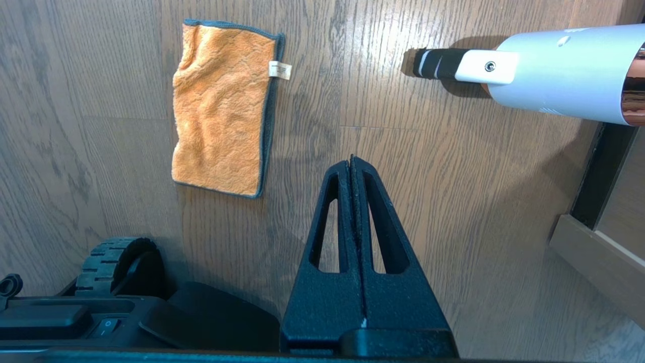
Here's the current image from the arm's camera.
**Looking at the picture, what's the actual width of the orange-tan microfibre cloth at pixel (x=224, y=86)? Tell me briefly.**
Maybe 13.9 centimeters.

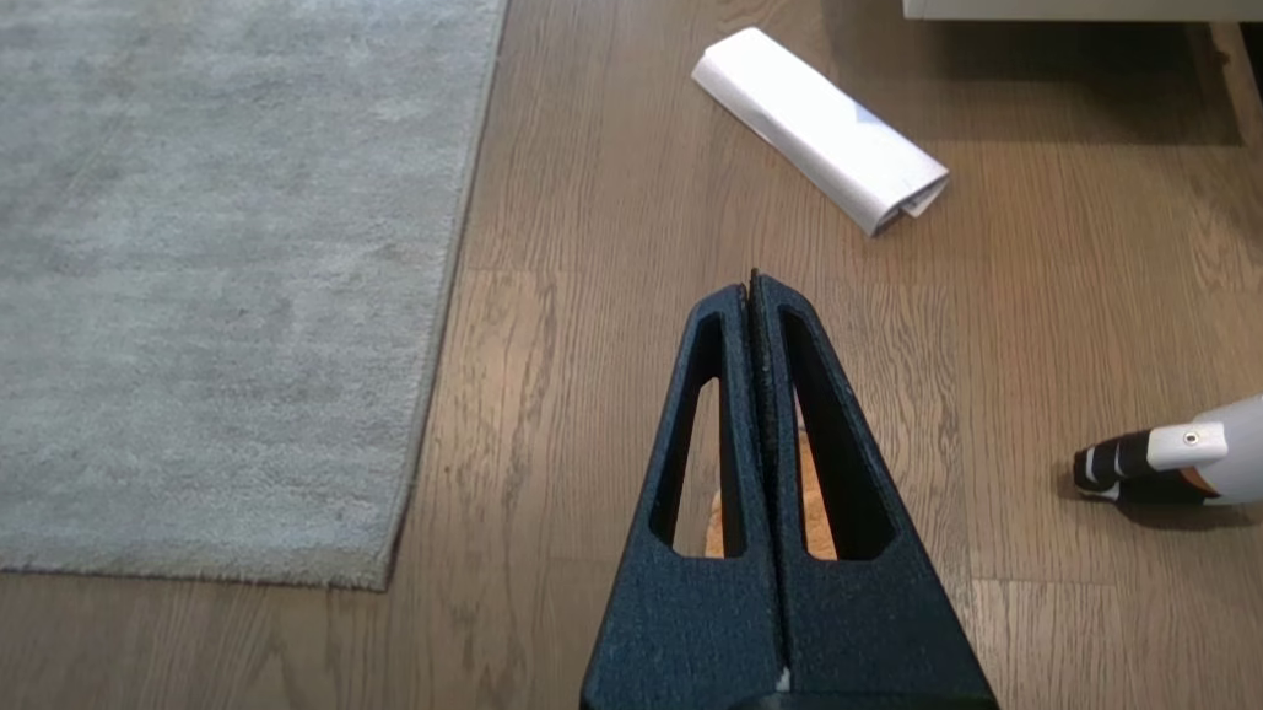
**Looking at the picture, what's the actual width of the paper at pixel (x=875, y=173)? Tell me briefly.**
Maybe 10.0 centimeters.

